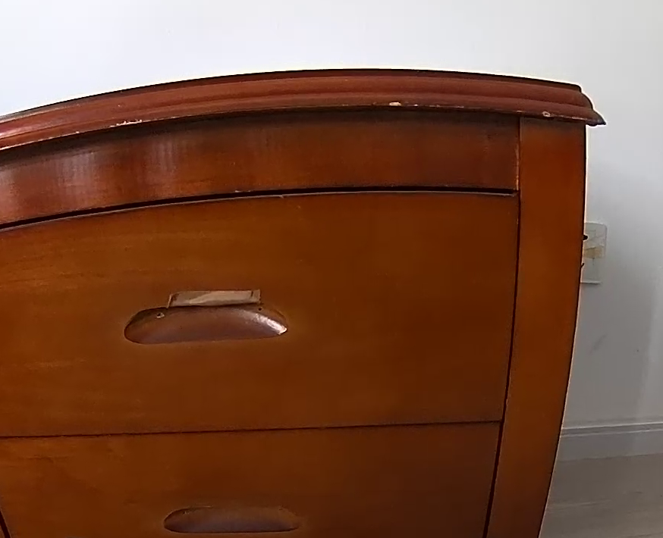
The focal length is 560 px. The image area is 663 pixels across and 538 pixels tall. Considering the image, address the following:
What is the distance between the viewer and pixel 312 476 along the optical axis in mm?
377

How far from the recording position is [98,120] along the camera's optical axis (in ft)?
1.00

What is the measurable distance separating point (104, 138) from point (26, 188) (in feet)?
0.20

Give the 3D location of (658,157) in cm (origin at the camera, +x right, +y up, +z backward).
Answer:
(49.1, 19.5, -74.2)

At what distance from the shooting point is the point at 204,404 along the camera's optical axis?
361 mm

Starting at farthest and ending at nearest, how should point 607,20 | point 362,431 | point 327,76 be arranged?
point 607,20
point 362,431
point 327,76

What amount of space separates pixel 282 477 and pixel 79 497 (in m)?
0.16

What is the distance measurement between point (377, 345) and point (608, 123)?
1.942ft

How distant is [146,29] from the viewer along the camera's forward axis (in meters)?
0.68

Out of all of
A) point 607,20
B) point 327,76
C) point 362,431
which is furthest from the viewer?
point 607,20

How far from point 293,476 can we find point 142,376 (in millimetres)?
127

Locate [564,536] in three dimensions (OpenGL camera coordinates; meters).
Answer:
(0.316, -0.330, -0.631)

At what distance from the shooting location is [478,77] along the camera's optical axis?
0.32 meters

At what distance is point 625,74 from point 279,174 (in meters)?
0.65

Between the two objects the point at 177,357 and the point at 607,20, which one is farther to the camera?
the point at 607,20

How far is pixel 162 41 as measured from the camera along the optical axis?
0.68 metres

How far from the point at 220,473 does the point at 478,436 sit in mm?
186

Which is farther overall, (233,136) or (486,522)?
(486,522)

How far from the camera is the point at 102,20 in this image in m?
0.67

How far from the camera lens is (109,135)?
322mm

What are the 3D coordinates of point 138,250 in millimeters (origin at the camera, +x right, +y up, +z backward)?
(-119, 15, -338)

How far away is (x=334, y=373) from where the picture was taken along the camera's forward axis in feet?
1.18
